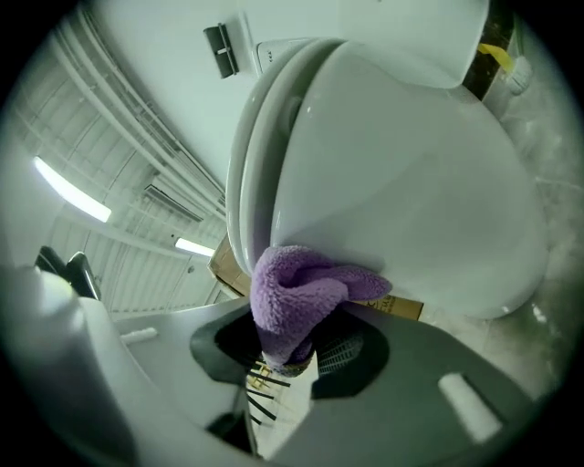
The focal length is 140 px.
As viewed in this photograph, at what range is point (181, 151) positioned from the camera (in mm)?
1625

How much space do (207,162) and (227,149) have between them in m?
0.892

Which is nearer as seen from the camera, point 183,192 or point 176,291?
point 183,192

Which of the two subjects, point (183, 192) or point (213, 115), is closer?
point (213, 115)

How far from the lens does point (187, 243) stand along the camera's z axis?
2.388 meters

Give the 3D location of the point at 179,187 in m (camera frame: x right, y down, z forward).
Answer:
(-1.812, -0.654, 1.827)

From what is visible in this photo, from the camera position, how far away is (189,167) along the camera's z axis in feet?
6.142

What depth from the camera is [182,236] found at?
2.486 metres

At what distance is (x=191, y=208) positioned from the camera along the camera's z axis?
230.3cm

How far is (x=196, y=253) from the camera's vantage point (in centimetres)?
272.1

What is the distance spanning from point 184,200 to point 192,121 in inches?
60.86

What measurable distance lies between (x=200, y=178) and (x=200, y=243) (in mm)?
1566

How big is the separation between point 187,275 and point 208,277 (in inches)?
34.54

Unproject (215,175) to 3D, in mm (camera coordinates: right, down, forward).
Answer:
(-1353, -939, 2213)

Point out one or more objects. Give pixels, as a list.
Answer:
- glossy white ceramic toilet bowl (410,182)
- fluffy purple microfibre cloth (306,295)

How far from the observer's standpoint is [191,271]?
301.0 centimetres

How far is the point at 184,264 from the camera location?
2.819 meters

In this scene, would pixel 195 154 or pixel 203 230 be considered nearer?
pixel 195 154
